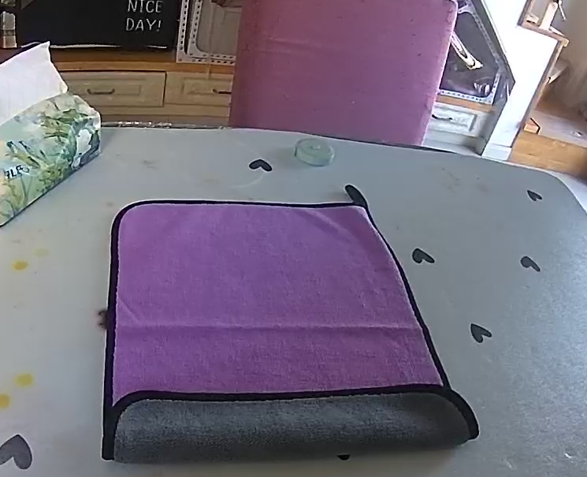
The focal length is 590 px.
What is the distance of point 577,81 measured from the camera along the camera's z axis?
9.703 feet

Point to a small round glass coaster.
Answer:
(313,152)

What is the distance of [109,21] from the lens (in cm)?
203.6

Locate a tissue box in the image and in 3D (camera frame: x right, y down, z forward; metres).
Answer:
(21,157), at (-0.263, -0.092, 0.537)

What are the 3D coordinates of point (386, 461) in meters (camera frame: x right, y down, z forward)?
(0.073, 0.168, 0.423)

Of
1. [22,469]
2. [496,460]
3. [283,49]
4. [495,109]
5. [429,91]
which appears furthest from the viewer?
[495,109]

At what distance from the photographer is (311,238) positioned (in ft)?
2.013

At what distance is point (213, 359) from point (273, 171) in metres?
0.310

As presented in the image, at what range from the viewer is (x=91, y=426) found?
1.288 ft

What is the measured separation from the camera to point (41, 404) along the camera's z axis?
15.64 inches

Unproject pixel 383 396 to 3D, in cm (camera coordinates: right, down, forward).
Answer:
(7.4, 12.6, 46.3)

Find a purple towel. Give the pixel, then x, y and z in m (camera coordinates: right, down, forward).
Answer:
[265, 299], at (-0.025, 0.055, 0.527)

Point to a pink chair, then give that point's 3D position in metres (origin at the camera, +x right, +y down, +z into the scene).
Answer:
(339, 43), at (0.158, -0.679, 1.951)

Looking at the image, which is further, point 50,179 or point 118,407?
point 50,179

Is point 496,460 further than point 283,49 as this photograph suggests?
No

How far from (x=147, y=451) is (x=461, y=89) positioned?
2.416 m

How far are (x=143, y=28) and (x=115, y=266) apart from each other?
180.6 centimetres

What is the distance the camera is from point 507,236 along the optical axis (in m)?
0.724

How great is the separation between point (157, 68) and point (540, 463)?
2001mm

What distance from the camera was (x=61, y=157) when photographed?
580mm

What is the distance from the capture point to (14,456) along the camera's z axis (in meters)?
0.359
